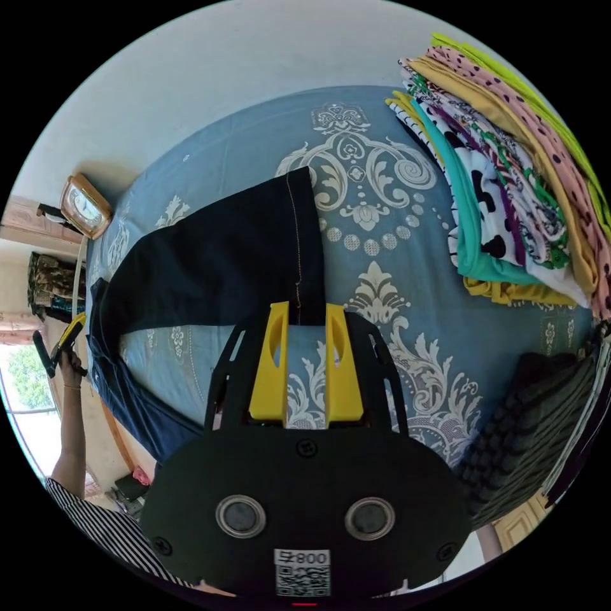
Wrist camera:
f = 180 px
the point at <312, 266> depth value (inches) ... 8.5
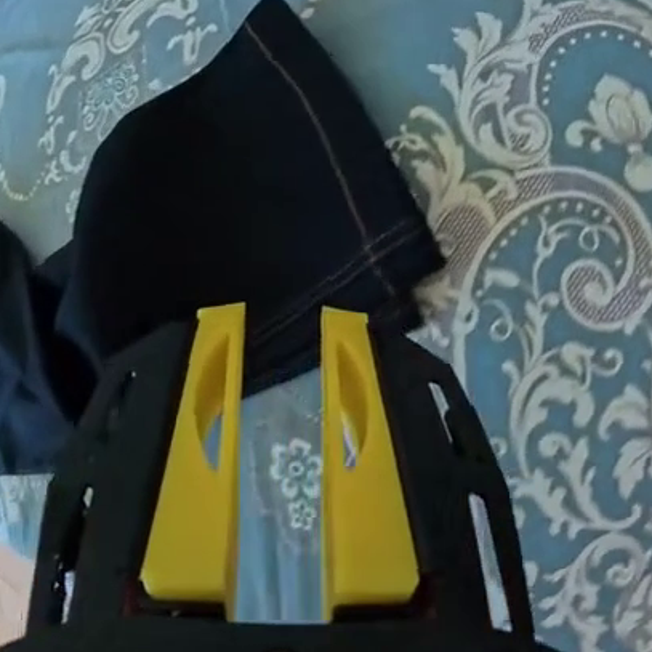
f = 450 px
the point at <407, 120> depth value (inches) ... 9.7
